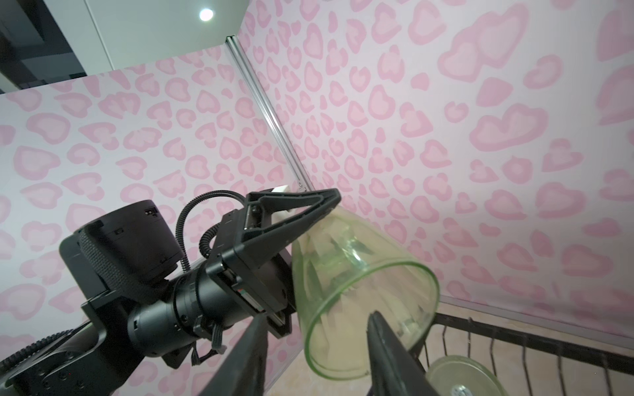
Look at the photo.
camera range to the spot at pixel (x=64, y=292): 20.2 inches
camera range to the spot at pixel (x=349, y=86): 21.7 inches
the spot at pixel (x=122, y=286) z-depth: 6.7 inches
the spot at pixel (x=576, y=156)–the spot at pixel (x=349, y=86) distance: 16.8 inches
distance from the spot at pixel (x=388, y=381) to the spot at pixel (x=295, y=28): 28.0 inches
